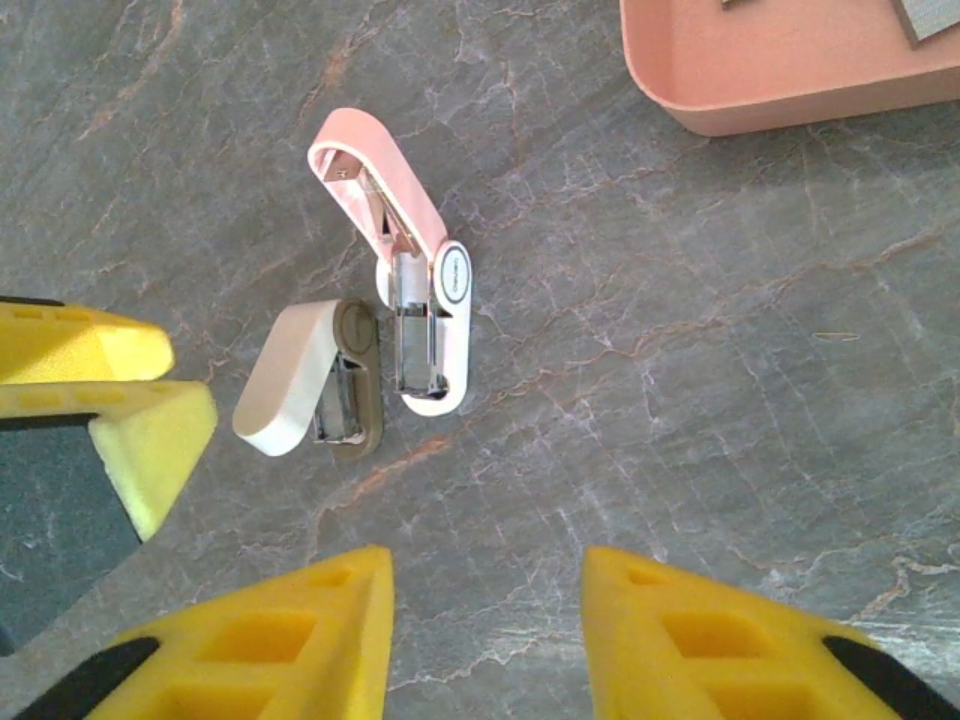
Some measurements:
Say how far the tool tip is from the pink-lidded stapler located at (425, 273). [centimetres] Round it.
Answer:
~14 cm
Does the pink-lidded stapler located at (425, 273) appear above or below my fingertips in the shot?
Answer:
above
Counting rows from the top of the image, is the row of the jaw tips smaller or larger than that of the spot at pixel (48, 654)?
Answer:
smaller
